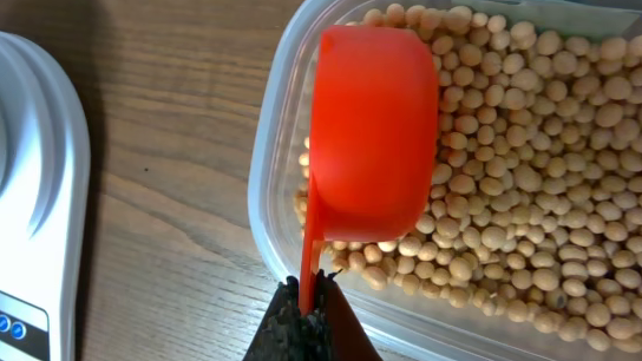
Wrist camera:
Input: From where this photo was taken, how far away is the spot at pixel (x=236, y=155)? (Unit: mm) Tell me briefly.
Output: Maybe 208 millimetres.
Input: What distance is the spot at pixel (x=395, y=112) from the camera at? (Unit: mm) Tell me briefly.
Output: That's 91 millimetres.
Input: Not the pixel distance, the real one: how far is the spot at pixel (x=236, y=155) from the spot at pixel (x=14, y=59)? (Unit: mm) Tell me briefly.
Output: Around 136 millimetres.
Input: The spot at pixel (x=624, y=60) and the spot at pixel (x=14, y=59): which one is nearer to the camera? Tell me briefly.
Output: That's the spot at pixel (x=624, y=60).
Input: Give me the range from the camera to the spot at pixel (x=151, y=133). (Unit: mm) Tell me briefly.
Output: Maybe 221 millimetres.
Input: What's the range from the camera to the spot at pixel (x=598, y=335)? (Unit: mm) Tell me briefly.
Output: Close to 124 millimetres.
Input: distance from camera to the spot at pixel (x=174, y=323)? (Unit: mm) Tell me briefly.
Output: 226 millimetres, roughly.
